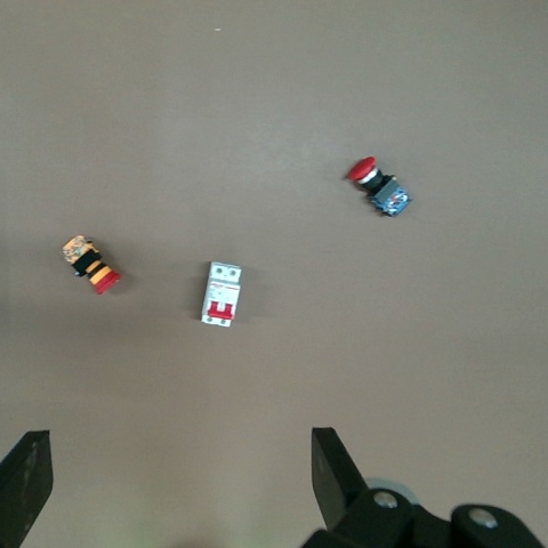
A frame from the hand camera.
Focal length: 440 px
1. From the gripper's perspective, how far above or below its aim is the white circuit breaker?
Up 10 mm.
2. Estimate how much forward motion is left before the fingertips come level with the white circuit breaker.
393 mm.
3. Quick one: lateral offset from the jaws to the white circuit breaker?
Right 32 mm.
